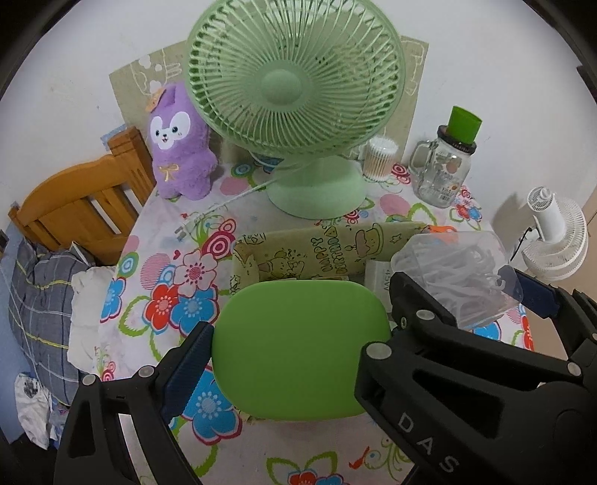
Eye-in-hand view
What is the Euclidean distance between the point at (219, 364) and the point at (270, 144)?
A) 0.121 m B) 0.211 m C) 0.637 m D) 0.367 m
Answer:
B
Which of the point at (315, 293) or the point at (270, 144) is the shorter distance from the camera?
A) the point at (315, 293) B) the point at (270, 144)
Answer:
A
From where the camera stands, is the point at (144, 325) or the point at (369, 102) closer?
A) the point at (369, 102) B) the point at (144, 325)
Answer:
A
